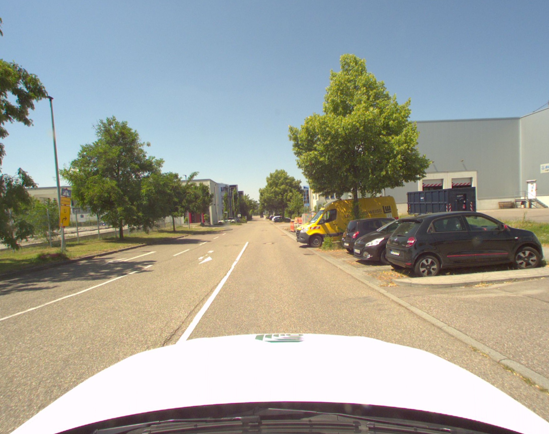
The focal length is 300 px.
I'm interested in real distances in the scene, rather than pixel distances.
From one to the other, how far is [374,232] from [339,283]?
145 inches

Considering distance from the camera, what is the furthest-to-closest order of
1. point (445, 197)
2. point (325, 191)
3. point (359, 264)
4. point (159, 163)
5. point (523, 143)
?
point (523, 143)
point (445, 197)
point (159, 163)
point (325, 191)
point (359, 264)

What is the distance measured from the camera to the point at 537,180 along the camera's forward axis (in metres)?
35.5

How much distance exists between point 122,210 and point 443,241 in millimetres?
19045

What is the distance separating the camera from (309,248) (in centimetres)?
1625

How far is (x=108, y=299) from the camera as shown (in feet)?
21.8

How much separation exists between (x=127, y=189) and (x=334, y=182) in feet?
48.7

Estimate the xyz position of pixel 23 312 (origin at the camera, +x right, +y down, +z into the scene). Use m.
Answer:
(-5.03, 1.89, 5.92)

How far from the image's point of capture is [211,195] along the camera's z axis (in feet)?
207

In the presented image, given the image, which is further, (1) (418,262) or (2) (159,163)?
(2) (159,163)

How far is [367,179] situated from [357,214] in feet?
6.91

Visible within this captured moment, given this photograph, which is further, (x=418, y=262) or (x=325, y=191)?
(x=325, y=191)

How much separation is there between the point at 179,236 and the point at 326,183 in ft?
65.1

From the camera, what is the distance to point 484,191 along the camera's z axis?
1460 inches

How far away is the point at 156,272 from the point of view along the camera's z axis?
10.2m

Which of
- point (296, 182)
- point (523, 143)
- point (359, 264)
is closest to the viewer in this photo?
point (359, 264)

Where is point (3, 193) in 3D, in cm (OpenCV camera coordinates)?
(-1001, -85, 1095)

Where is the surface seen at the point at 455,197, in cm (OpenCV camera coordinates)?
(1506, -158, 2465)

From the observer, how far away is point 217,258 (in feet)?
43.9

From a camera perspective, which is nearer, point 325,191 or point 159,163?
point 325,191

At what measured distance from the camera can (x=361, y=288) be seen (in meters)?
6.73

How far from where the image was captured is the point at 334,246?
48.5 feet

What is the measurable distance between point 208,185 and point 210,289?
5745cm
